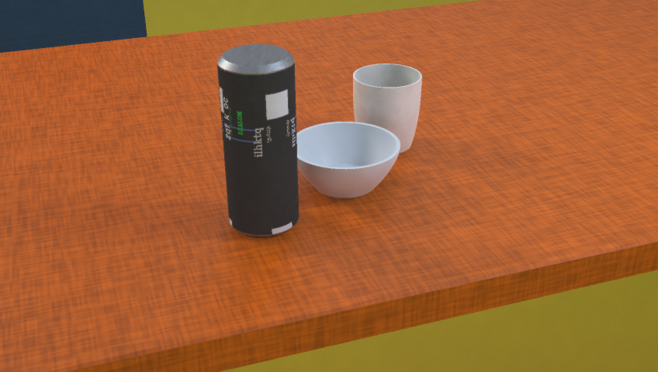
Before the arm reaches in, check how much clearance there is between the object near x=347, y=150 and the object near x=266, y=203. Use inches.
0.7 inches
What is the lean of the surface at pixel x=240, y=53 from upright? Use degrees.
90°
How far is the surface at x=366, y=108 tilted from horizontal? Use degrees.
88°
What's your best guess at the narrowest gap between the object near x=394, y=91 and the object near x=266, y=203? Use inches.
4.6 inches
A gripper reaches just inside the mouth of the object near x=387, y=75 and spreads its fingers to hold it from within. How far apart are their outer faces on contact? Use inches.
2.3 inches
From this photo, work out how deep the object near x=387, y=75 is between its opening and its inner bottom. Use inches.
2.5 inches
